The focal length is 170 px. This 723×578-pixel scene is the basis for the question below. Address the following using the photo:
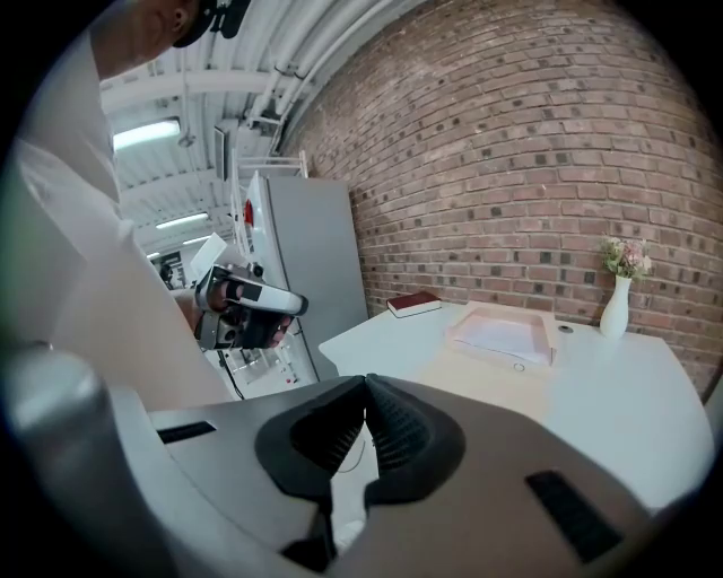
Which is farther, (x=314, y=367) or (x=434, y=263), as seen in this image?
(x=314, y=367)

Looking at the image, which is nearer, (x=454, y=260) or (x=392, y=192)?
(x=454, y=260)

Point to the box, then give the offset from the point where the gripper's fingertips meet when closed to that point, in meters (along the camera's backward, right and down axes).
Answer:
[504,335], offset (-0.377, 0.490, 0.111)

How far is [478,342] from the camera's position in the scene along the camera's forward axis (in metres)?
0.491

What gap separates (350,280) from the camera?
3.859 feet

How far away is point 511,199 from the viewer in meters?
0.509

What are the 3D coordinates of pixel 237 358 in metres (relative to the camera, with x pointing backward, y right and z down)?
(-1.849, -1.652, 0.916)

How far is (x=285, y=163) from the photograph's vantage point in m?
1.363

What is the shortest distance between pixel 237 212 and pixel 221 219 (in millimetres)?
4262

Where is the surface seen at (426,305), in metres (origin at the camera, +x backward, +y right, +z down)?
(-0.782, 0.295, 0.080)

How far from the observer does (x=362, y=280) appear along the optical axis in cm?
124.5

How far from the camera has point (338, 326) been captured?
3.700ft

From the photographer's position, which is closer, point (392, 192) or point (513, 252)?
point (513, 252)

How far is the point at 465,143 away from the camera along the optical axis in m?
0.552

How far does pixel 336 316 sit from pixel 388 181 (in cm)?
91.1

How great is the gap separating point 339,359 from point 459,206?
0.818 metres

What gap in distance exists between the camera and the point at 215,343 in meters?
0.185

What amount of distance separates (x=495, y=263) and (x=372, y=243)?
2.516ft
